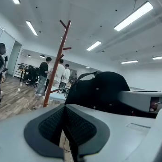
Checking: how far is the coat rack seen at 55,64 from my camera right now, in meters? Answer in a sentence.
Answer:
The camera is 0.52 m from the coat rack seen at 55,64.
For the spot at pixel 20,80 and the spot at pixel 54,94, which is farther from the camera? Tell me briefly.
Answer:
The spot at pixel 20,80.
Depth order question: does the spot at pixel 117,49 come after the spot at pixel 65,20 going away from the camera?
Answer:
Yes
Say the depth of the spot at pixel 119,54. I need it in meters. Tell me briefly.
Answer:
Around 4.73 m.
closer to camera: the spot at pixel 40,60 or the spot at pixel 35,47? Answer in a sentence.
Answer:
The spot at pixel 35,47 is the nearer one.
